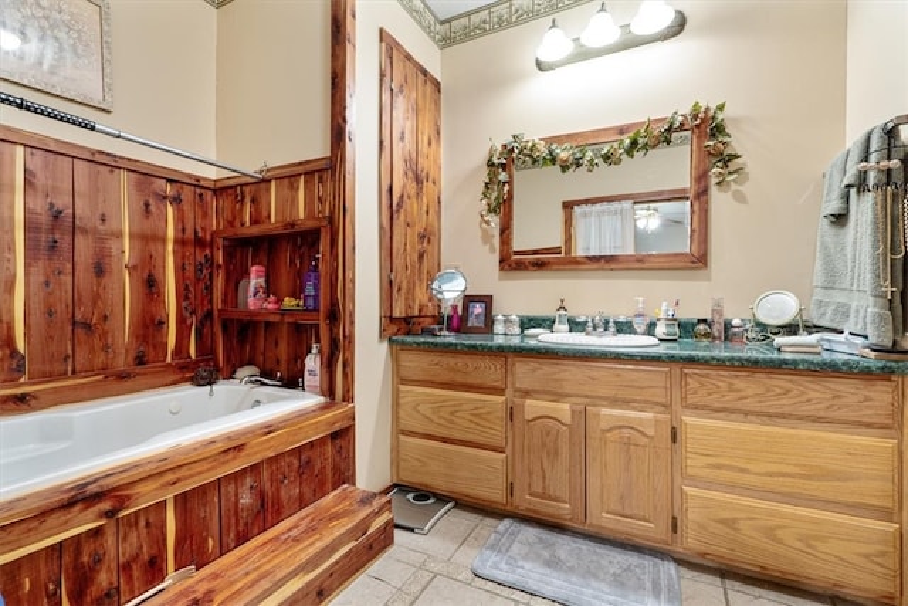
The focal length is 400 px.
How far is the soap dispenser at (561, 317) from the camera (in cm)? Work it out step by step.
Endpoints: (561, 298), (561, 332)
Physical size: about 18.7 cm
Apparent size = 332 - 298 = 34 px
Distance = focal length * physical size / apparent size = 400 * 18.7 / 34 = 220.0 cm
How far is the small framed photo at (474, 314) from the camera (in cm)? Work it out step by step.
Endpoints: (476, 294), (476, 333)
Physical size: about 23.2 cm
Apparent size = 333 - 294 = 39 px
Distance = focal length * physical size / apparent size = 400 * 23.2 / 39 = 237.9 cm
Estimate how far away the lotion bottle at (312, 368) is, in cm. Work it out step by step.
Endpoints: (313, 343), (313, 393)
Physical size: about 24.6 cm
Apparent size = 393 - 343 = 50 px
Distance = focal length * physical size / apparent size = 400 * 24.6 / 50 = 196.8 cm
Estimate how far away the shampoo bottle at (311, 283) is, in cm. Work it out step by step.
Endpoints: (314, 256), (312, 310)
Physical size: about 26.8 cm
Apparent size = sqrt((314 - 312)^2 + (310 - 256)^2) = 54 px
Distance = focal length * physical size / apparent size = 400 * 26.8 / 54 = 198.5 cm
